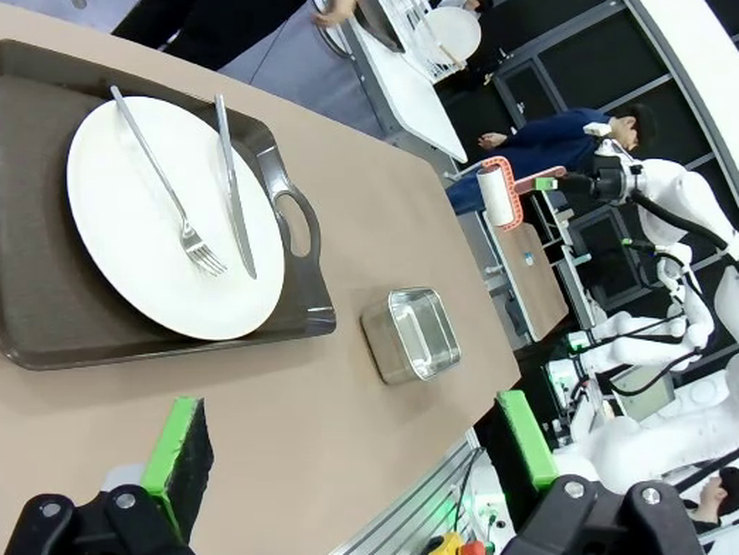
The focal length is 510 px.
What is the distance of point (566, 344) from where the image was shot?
2387 mm

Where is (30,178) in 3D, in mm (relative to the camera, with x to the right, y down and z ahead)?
(-268, -78, 341)

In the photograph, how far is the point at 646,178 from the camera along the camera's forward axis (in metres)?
0.86

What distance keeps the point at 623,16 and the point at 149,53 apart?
457.8 centimetres

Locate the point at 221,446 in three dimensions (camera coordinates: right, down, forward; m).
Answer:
(-0.125, 0.145, 0.412)

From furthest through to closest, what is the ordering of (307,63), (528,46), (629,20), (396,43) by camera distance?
1. (528,46)
2. (629,20)
3. (307,63)
4. (396,43)

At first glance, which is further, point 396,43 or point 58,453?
point 396,43

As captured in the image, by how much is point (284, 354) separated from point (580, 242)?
429.8 centimetres

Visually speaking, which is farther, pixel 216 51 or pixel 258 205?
pixel 216 51

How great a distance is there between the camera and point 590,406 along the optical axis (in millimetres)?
2385

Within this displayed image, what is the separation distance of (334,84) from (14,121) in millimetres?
3043

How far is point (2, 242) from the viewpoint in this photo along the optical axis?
30.3 centimetres

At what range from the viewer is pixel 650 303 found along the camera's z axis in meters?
3.93

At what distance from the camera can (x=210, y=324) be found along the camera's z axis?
428 millimetres

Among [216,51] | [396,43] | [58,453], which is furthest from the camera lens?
[396,43]

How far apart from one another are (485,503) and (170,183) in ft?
3.07

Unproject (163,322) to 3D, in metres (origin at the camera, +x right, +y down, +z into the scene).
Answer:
(-0.161, 0.036, 0.381)

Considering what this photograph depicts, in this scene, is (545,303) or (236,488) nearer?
(236,488)

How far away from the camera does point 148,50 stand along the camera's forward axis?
526mm

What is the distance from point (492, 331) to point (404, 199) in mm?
379

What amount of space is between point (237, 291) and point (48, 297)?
0.19 metres

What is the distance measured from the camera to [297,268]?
1.971 feet

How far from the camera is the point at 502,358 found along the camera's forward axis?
1.15 metres
